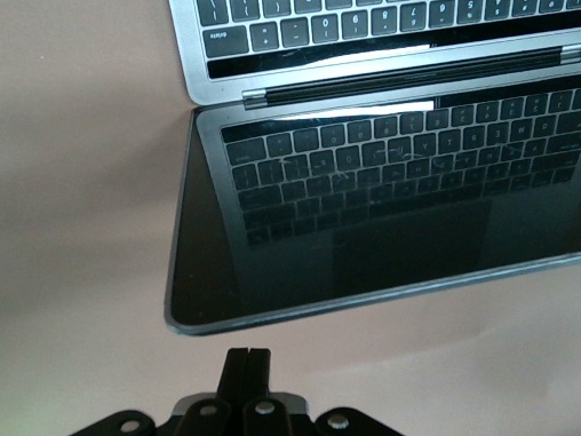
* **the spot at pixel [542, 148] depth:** 8.6 inches.
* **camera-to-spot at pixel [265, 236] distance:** 7.0 inches.
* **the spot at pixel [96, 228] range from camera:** 12.3 inches.
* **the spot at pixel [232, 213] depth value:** 7.6 inches.
